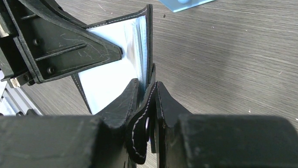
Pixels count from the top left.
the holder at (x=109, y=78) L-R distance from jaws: 40 mm left.
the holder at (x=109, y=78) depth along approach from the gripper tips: 30 mm.
